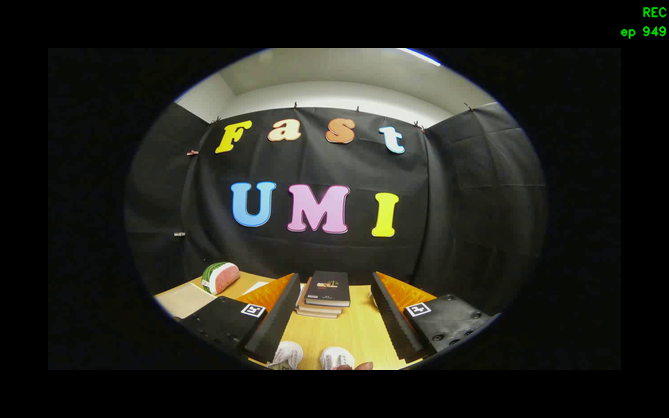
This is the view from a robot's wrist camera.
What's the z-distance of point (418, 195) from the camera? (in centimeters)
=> 92.1 centimetres
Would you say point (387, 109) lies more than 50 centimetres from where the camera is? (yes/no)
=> yes
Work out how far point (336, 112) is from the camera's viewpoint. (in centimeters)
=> 85.7 centimetres
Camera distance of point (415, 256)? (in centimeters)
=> 91.9 centimetres
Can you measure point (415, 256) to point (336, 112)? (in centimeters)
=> 136.7 centimetres
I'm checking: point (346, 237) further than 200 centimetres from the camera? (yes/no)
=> no
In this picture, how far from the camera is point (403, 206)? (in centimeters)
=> 90.3 centimetres
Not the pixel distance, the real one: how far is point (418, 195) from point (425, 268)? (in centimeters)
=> 61.6 centimetres
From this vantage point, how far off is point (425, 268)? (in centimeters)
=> 87.8 centimetres
